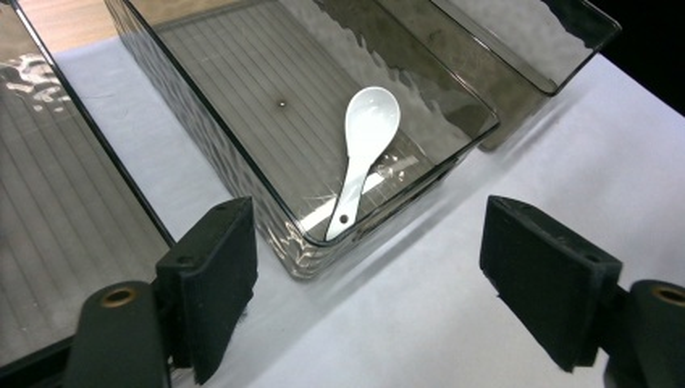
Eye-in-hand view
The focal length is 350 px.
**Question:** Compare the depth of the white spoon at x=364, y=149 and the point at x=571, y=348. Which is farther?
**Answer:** The white spoon at x=364, y=149

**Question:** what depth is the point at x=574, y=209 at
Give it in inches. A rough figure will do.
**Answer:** 12 inches

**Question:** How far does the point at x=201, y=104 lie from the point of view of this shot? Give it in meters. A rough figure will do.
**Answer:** 0.19 meters

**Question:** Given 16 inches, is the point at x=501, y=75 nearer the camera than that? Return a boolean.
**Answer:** True

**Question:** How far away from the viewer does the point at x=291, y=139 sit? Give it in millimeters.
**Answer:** 273 millimeters

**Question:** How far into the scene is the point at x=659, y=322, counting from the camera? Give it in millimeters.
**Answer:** 56 millimeters

